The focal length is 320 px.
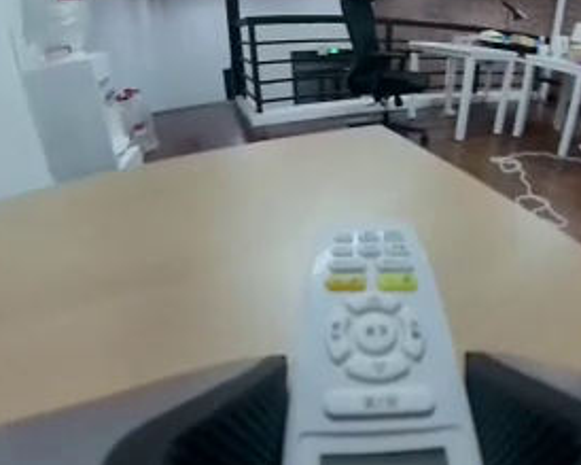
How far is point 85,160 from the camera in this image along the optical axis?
1140 millimetres

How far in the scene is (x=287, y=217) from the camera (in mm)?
184

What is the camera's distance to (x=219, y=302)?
0.14 metres

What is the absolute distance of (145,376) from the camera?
0.11 metres

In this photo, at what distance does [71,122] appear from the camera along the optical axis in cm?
105.3

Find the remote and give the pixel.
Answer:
(380, 459)

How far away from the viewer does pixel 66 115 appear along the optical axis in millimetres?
1036
